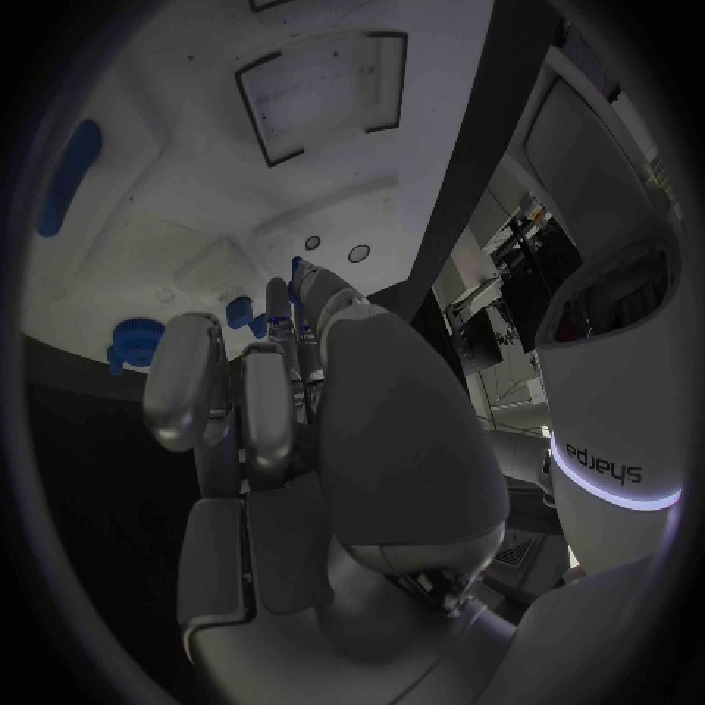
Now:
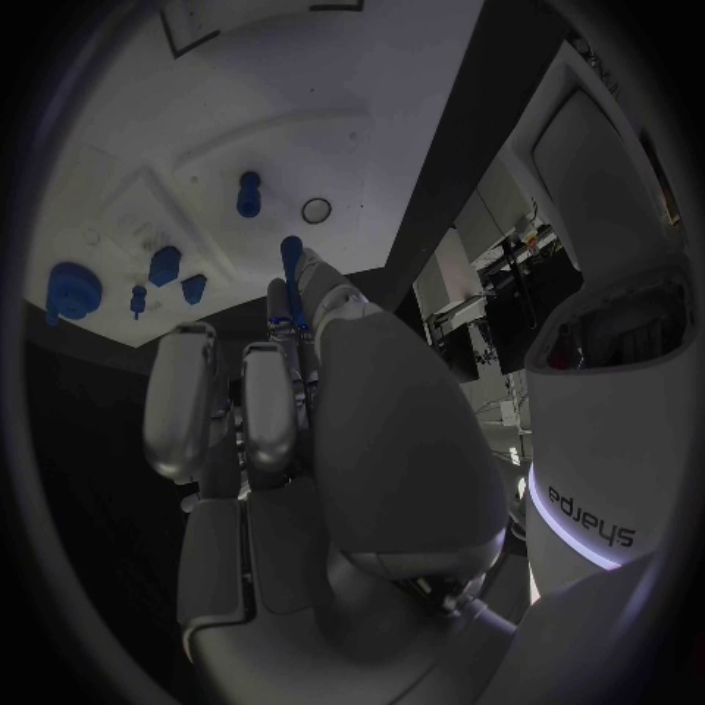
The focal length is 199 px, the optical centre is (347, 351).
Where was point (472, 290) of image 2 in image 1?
[486, 273]
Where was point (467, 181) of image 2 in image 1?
[471, 201]
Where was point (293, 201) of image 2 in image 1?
[342, 251]
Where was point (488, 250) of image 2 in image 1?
[497, 233]
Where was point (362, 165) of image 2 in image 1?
[392, 216]
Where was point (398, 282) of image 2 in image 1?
[419, 289]
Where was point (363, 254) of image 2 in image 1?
[392, 275]
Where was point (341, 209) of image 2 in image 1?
[377, 248]
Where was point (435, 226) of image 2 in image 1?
[448, 240]
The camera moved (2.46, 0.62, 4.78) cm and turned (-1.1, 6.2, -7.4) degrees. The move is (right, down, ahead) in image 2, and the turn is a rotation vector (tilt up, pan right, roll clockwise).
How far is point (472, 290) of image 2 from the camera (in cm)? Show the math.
In image 1: (486, 273)
Lens distortion: too large to triangulate
Estimated depth ≈ 141.5 cm
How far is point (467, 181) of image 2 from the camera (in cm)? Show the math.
In image 1: (471, 201)
Lens distortion: too large to triangulate
Estimated depth ≈ 14.1 cm
